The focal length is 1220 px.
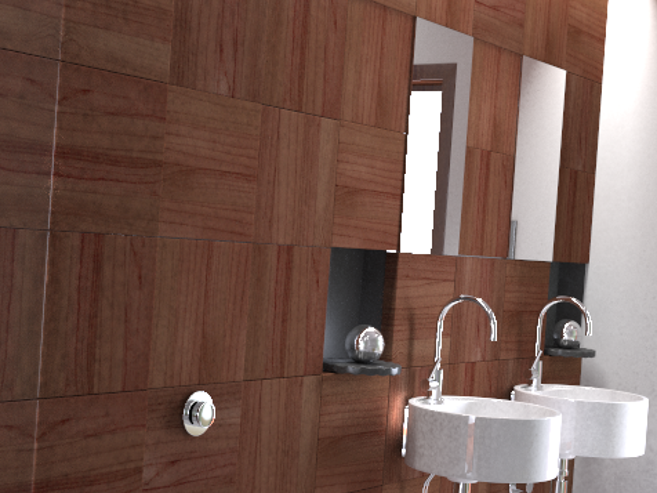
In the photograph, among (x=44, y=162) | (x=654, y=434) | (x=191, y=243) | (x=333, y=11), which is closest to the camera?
(x=654, y=434)

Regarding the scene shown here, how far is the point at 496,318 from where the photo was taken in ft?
5.73

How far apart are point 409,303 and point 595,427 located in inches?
13.4

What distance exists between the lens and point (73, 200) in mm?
2261

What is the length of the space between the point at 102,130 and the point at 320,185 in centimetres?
50

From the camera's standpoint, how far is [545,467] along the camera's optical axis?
66.6 inches

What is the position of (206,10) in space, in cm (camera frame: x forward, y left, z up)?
(209, 21, 40)

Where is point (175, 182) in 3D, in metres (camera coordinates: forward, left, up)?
(2.11, 0.26, 0.11)

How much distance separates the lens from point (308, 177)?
1.95 metres

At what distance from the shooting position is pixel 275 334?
1976 millimetres

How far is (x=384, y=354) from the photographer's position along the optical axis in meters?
1.85

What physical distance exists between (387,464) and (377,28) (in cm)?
66

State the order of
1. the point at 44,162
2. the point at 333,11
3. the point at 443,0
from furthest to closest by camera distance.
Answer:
the point at 44,162
the point at 333,11
the point at 443,0

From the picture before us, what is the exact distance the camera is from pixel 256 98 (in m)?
2.02

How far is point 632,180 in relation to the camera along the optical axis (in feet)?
5.37

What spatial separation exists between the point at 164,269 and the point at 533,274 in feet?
2.30

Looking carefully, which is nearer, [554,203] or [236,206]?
[554,203]

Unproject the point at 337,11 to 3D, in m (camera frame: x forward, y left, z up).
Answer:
(1.93, -0.01, 0.37)

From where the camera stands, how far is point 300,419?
76.4 inches

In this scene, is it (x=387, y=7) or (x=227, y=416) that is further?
(x=227, y=416)

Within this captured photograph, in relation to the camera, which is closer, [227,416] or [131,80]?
[227,416]

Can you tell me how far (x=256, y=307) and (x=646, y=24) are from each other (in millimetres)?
764

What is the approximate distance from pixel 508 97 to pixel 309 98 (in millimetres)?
353
